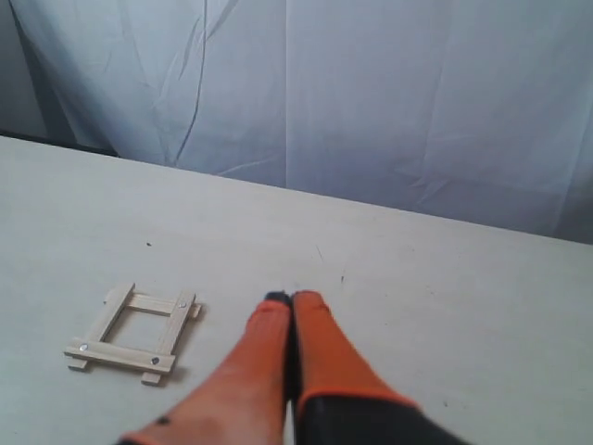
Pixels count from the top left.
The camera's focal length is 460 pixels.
Could you estimate how far the point at 230,182 is from the camera? Reply in plain English.
Answer: I'd estimate 75.7 cm.
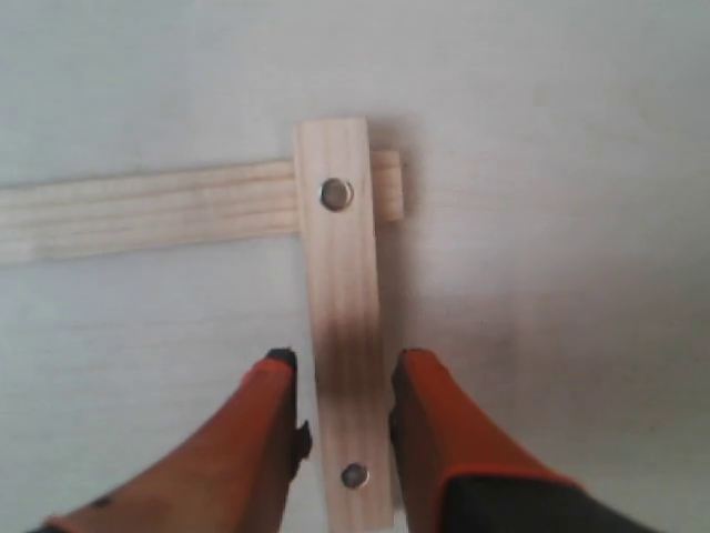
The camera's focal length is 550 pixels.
Could you estimate how far the point at 460,79 is from the camera? Reply in plain English.
Answer: I'd estimate 14.5 cm.
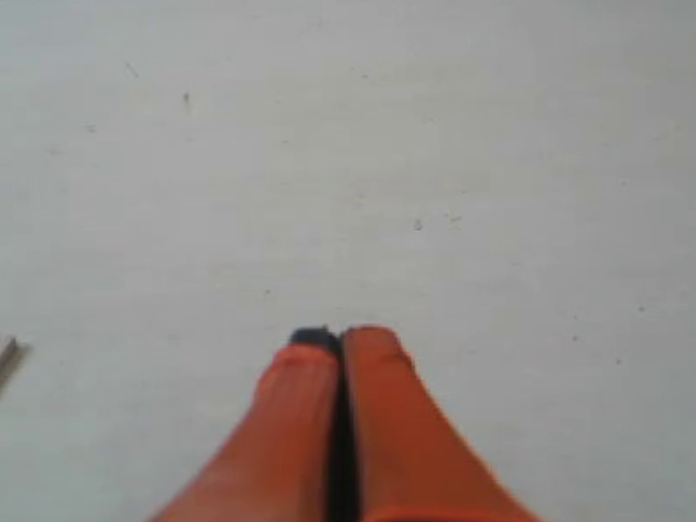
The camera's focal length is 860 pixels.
Could you estimate how far the point at 333,463 is from the camera? Reply in plain English.
Answer: I'd estimate 9.6 cm.
